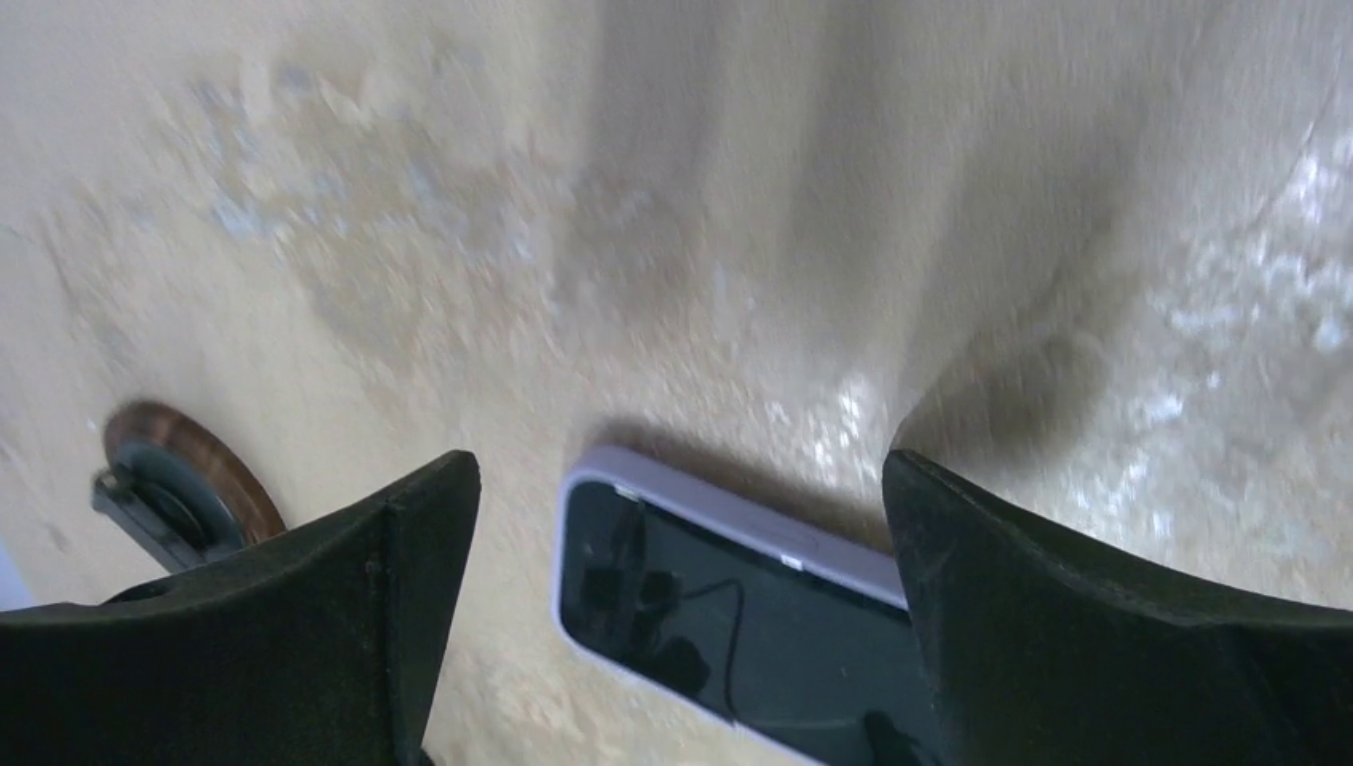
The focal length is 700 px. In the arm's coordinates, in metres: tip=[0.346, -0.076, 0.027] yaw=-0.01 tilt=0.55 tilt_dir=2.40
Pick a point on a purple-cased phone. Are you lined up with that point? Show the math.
Purple-cased phone: pixel (809, 551)
Where the gripper would land: (716, 420)
Error right in the image ≈ 0.028 m
Error up in the image ≈ -0.022 m
Image right, in the arm's axes = (cos(yaw), sin(yaw)) = (cos(-0.01), sin(-0.01)) = (1.000, -0.010)
Image up, in the arm's axes = (-sin(yaw), cos(yaw)) = (0.010, 1.000)
Move = error right × image right + error up × image up = 0.028 × (1.000, -0.010) + (-0.022) × (0.010, 1.000) = (0.028, -0.022) m
Goal = tip + move = (0.346, -0.076) + (0.028, -0.022) = (0.374, -0.098) m
Distance to move = √(0.028² + (-0.022)²) = 0.036 m
Lined up (within 0.02 m)? 0.036 ≥ 0.02, so no
